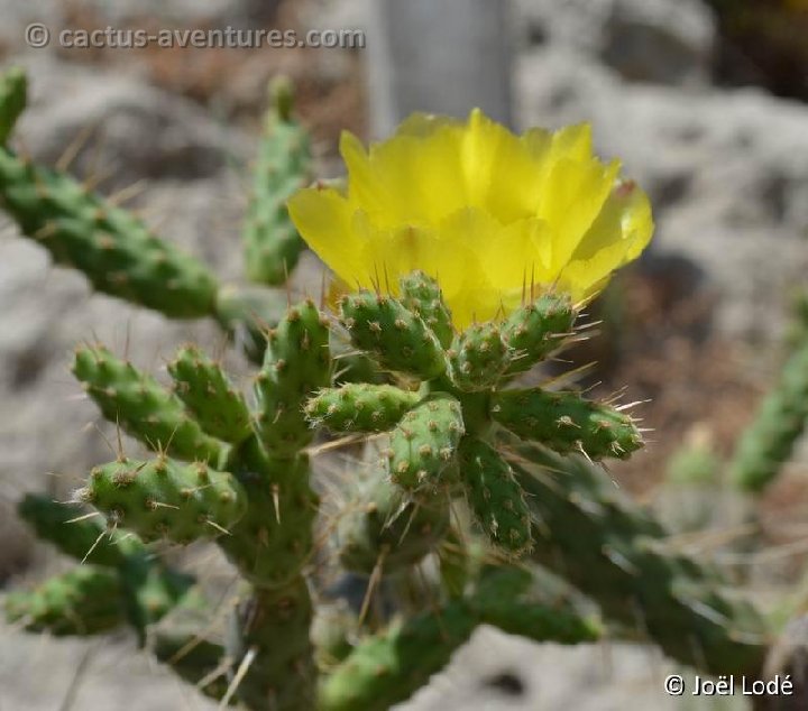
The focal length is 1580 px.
[request] Which sits closer to the camera, the spot at pixel column 244, row 542 or the new cactus growth seen at column 275, row 190, in this frame?
[reply] the spot at pixel column 244, row 542
[request] does the camera sit more than 60 cm from the green cactus segment seen at column 634, row 566
Yes or no?
[reply] no
[request] How far into the scene is the yellow cactus flower seen at column 477, row 214, counting from the camera?
[reply] 18.7 cm
[request] Does the spot at pixel column 338, row 251 or the spot at pixel column 36, row 430 sit farther from the camera?
[reply] the spot at pixel column 36, row 430
[request] what's the real distance the green cactus segment seen at column 634, row 566 to the yellow cactus flower seen at column 477, row 214
[reply] 9.2 cm
[request] Quick one: depth of the spot at pixel column 369, row 341?
[reply] 18.4 cm
